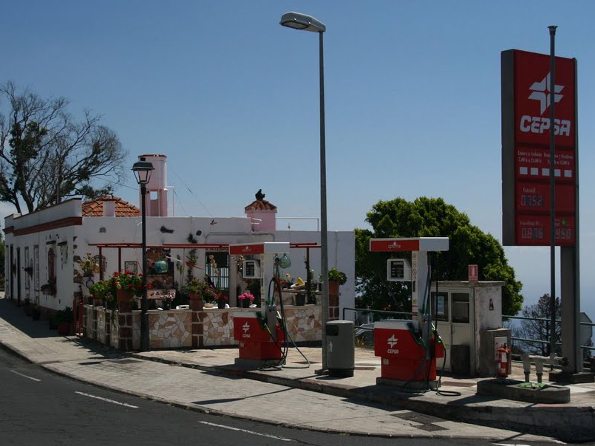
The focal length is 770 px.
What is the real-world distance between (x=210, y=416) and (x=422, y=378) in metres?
3.76

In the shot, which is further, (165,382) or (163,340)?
(163,340)

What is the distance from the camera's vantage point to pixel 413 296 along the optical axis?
13.4 m

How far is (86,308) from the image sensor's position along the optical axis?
75.6 feet

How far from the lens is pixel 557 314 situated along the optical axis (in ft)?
128

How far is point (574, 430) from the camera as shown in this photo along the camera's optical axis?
10843mm

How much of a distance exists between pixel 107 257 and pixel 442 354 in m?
15.1

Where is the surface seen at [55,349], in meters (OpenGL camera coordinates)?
(-6.59, -3.46, -20.84)

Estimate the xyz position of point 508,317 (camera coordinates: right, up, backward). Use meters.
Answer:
(4.56, -2.03, -16.56)

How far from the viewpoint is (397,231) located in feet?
152

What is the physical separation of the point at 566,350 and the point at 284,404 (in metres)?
5.30

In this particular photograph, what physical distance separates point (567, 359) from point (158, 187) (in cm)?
1914

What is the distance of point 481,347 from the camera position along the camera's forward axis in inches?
574

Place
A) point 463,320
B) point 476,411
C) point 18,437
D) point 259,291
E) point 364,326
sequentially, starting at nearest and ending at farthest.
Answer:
point 18,437
point 476,411
point 463,320
point 364,326
point 259,291

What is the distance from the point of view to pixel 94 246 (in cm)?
2513

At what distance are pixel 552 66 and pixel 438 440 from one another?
7.50 metres

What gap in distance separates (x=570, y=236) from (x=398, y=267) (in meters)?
3.48

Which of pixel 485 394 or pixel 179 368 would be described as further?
pixel 179 368

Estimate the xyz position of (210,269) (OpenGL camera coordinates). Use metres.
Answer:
(-3.00, -1.59, -26.35)

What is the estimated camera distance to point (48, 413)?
1153 cm

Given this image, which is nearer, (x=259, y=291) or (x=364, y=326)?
(x=364, y=326)

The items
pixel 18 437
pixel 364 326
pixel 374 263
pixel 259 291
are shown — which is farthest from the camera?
pixel 374 263

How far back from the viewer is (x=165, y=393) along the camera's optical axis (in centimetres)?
1380
